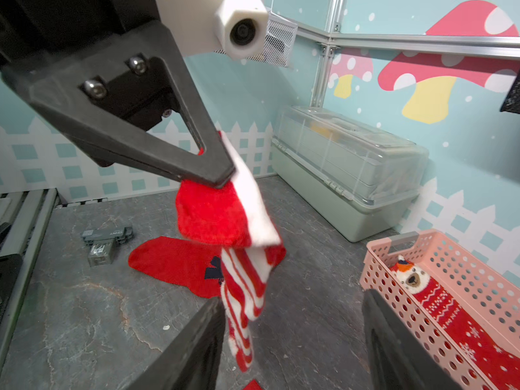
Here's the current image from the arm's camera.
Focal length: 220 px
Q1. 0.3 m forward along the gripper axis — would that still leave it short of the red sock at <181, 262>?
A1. no

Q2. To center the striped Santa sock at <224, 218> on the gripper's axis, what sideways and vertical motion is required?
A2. left by 0.030 m, up by 0.032 m

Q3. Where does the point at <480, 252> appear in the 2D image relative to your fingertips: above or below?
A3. above

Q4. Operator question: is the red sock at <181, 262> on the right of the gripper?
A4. no

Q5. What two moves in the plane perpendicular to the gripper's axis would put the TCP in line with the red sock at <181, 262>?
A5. left by 0.194 m, down by 0.192 m

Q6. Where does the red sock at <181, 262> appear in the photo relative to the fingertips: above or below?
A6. above

